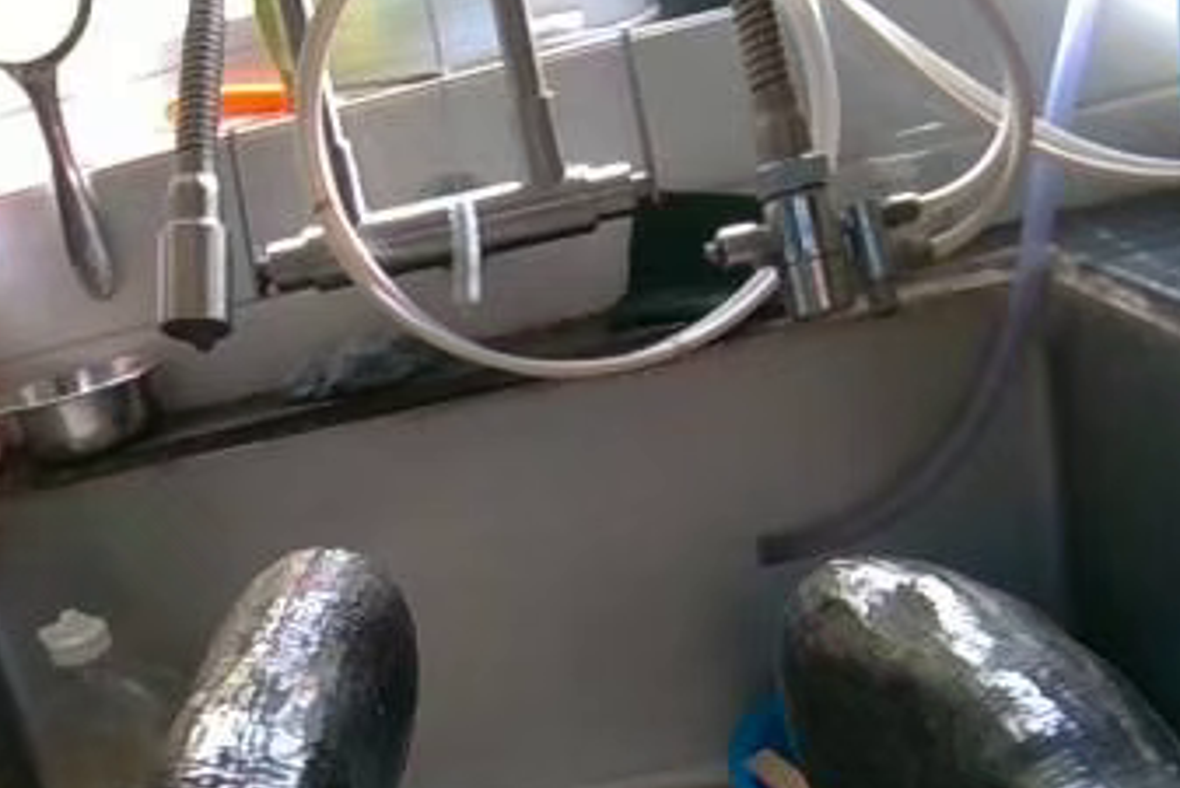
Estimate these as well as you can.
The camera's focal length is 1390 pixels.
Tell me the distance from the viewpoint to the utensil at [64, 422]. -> 67.0 cm.
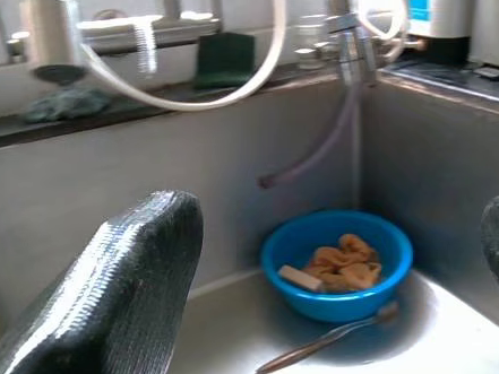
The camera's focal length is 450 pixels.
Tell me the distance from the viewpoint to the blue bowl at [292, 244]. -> 54.8 cm.
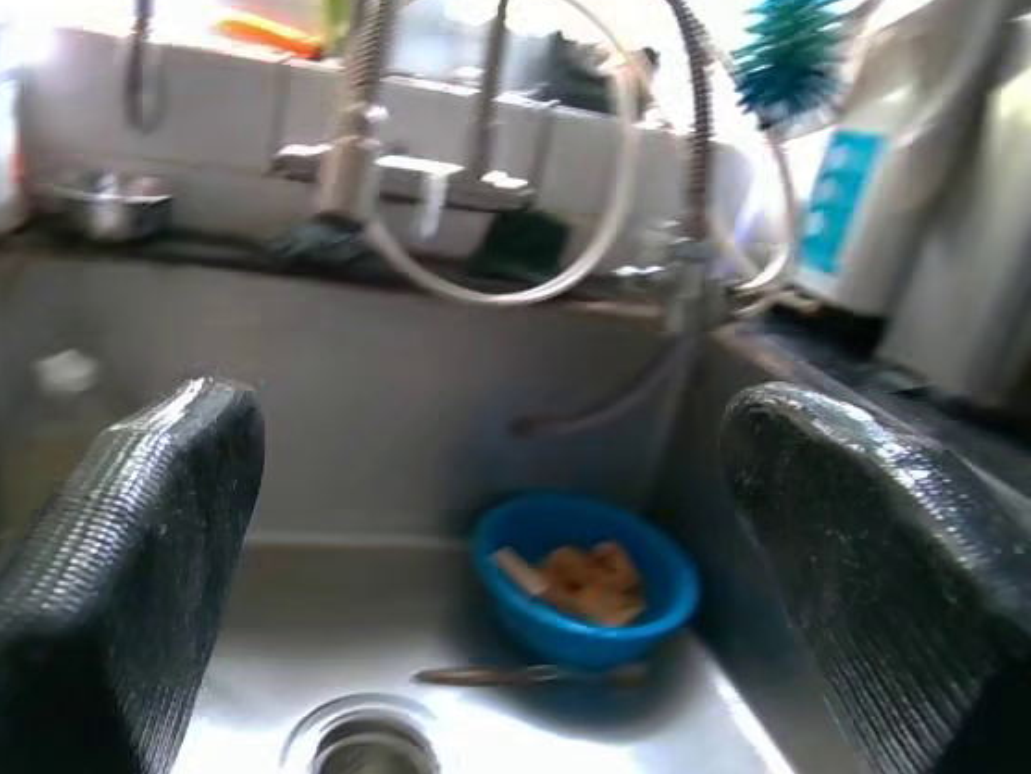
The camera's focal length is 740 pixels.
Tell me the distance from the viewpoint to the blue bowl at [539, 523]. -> 60.9 cm.
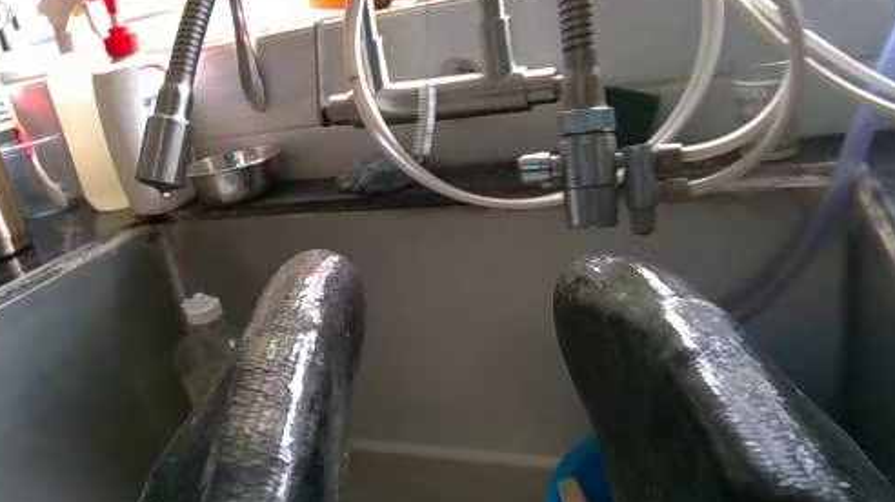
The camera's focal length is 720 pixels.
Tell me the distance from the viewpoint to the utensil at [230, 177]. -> 60.1 cm.
